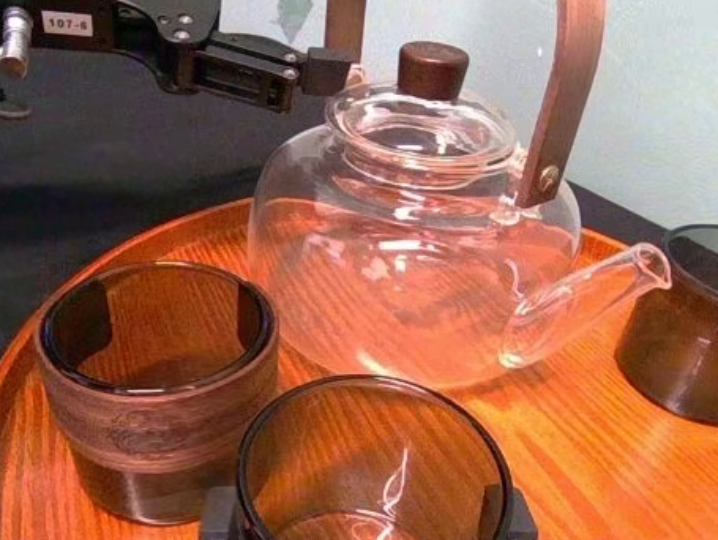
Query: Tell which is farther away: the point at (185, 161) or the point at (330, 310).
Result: the point at (185, 161)
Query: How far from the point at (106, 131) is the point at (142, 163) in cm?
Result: 7.1 centimeters
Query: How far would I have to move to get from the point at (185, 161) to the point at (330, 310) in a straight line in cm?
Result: 25.2 centimeters
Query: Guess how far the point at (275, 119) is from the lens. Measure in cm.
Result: 52.7 centimeters
